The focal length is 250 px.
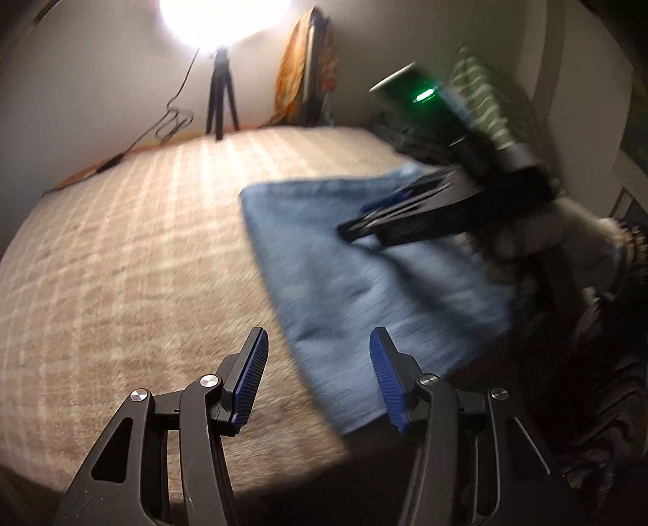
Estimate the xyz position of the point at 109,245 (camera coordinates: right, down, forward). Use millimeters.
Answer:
(-266, -28, 227)

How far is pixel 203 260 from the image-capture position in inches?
8.72

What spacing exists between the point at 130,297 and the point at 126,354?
62mm

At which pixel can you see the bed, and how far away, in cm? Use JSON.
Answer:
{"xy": [122, 250], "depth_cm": 22.3}

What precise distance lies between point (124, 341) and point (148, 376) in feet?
0.14

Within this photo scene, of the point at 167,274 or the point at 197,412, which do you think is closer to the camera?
the point at 197,412

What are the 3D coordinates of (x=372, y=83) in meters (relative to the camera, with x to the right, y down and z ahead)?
(0.124, -0.431, 0.447)

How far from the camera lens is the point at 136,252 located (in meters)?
0.22

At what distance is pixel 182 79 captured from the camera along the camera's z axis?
1.155ft

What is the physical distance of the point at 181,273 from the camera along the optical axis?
0.682 ft

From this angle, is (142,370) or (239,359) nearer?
(239,359)

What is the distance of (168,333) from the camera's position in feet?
0.53

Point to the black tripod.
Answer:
(221, 96)

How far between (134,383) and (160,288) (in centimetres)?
9.3

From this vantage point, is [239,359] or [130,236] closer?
[239,359]

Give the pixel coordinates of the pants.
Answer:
(364, 291)

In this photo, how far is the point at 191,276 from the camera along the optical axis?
0.21 m

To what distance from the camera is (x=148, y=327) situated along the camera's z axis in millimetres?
161

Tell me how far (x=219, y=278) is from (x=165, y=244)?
0.311 ft

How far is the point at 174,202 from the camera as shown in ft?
0.97
